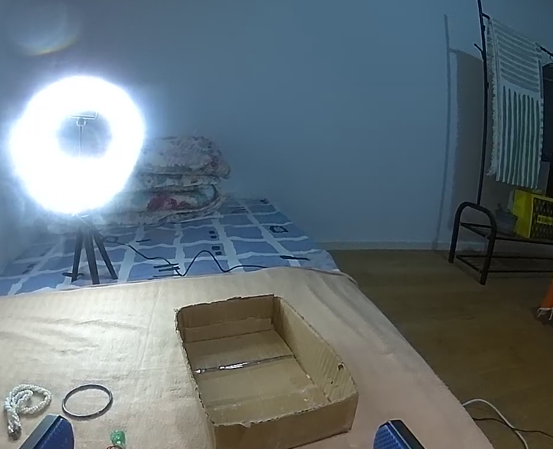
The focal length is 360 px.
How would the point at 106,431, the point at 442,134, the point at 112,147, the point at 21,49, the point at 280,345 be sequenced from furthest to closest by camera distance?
1. the point at 442,134
2. the point at 21,49
3. the point at 112,147
4. the point at 280,345
5. the point at 106,431

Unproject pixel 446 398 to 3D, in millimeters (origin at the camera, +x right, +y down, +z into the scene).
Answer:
(253, 228, 433)

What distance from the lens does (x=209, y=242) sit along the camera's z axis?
3.643 ft

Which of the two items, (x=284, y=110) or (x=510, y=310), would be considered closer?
(x=510, y=310)

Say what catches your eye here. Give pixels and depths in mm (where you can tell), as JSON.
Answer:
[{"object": "dark bangle", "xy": [86, 400]}, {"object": "clothes rack", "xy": [484, 109]}, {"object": "white pearl necklace", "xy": [23, 404]}, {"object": "empty cardboard box", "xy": [265, 368], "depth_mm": 474}]

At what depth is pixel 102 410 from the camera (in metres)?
0.370

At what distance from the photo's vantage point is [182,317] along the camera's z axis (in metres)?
0.518

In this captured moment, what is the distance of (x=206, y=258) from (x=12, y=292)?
53.2 centimetres

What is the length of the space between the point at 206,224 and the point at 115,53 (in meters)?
1.063

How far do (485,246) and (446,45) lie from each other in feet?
4.457

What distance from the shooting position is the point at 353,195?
204.7 centimetres

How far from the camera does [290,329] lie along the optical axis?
1.734 ft

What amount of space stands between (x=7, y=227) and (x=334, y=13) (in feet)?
6.132

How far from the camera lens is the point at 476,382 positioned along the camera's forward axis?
0.949 meters

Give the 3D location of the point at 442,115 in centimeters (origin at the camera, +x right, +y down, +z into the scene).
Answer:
(104.0, -73.0, 205.0)

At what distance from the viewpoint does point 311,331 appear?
0.476m

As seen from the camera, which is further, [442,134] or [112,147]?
[442,134]

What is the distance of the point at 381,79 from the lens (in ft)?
6.278
